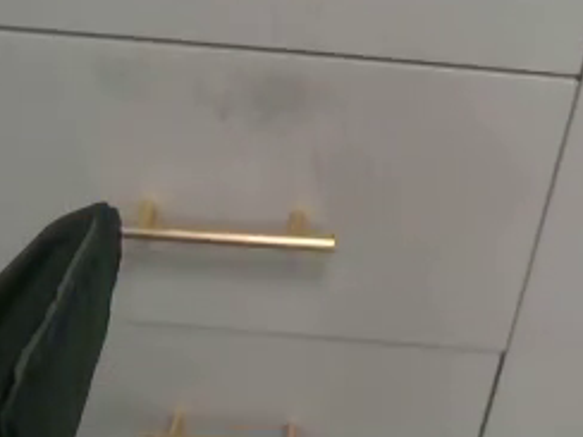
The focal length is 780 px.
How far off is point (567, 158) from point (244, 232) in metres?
0.199

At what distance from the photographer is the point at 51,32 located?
16.85 inches

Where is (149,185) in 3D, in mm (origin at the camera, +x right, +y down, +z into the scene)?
(-86, -20, 485)

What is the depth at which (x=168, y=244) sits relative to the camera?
51.6 centimetres

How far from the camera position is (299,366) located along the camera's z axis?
0.585 meters

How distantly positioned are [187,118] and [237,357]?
21.1 centimetres

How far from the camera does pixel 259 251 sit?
51.3cm

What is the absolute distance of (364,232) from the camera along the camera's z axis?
1.618ft

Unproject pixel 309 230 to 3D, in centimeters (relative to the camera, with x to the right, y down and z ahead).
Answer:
(1.2, 0.8, 49.6)

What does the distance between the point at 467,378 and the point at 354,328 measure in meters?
0.102

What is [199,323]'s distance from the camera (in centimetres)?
56.5

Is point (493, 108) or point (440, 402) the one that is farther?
point (440, 402)

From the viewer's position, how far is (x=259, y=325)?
0.561 meters

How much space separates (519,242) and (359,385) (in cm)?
18.3

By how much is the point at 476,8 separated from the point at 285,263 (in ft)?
0.692

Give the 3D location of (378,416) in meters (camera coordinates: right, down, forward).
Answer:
(0.071, 0.161, 0.620)

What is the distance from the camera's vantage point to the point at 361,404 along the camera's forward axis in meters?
0.610

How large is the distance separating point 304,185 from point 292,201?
0.015 metres

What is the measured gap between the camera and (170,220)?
0.502 metres
